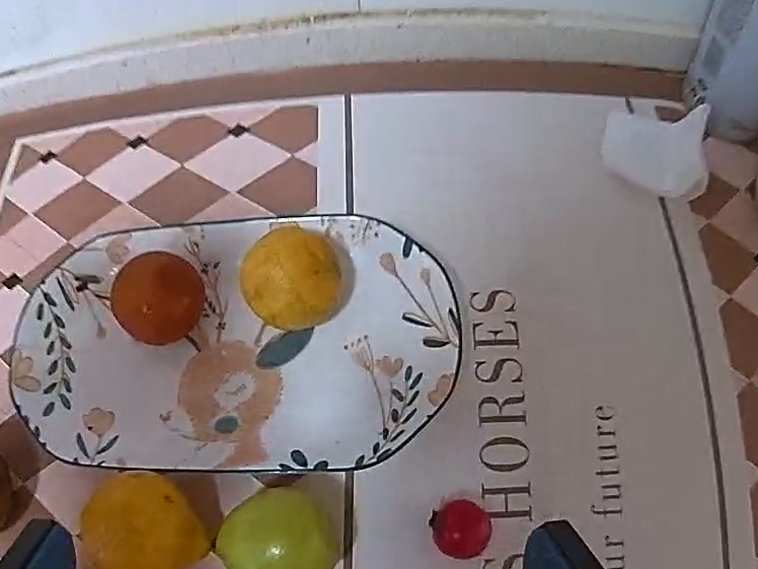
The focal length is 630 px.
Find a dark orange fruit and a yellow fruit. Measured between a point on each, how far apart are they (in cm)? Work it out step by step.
Dark orange fruit: at (157, 296), depth ≈ 34.3 cm
Yellow fruit: at (290, 274), depth ≈ 33.6 cm
Difference across the image ≈ 7.5 cm
Depth difference = 34.3 - 33.6 = 0.7 cm
Total distance = sqrt(difference across the image^2 + depth difference^2) = sqrt(7.5^2 + 0.7^2) = 7.5 cm
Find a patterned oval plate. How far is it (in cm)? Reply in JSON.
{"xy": [363, 376], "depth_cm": 35.9}
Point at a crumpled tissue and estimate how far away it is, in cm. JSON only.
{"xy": [657, 150], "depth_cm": 38.3}
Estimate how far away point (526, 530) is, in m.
0.32
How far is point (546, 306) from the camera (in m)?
0.37
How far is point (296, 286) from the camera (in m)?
0.34
